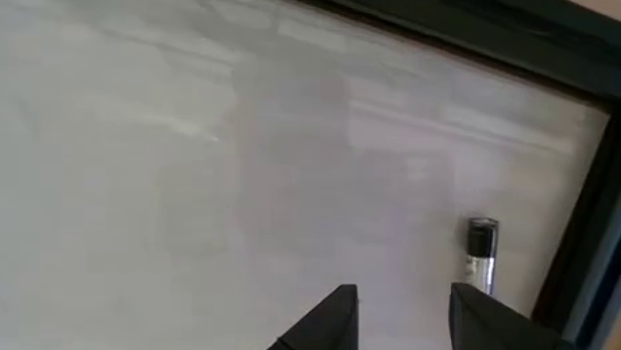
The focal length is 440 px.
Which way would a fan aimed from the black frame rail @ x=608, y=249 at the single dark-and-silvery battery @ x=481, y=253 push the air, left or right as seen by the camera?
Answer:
left
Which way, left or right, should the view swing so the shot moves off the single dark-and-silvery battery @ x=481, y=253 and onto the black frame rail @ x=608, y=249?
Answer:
right
